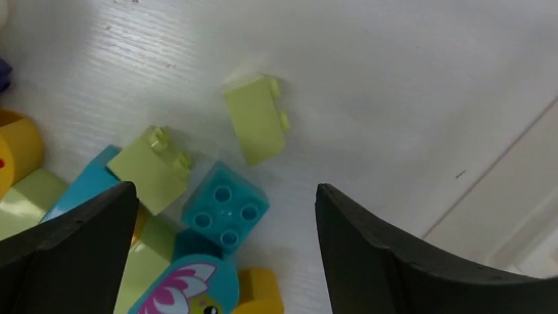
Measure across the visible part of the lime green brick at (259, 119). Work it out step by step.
Actual size ≈ 3.2 cm
Edges: (249, 83), (271, 157)
Size in the image = √((271 − 249)² + (157 − 83)²) = 77 px
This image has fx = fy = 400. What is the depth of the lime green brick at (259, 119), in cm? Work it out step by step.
Distance from the camera = focal length × actual size ÷ size in the image = 400 × 3.2 ÷ 77 = 16.6 cm
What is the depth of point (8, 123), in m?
0.181
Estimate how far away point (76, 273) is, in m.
0.096
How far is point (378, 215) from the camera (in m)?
0.220
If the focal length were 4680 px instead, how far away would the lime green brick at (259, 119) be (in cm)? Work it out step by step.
Distance from the camera = focal length × actual size ÷ size in the image = 4680 × 3.2 ÷ 77 = 194.5 cm
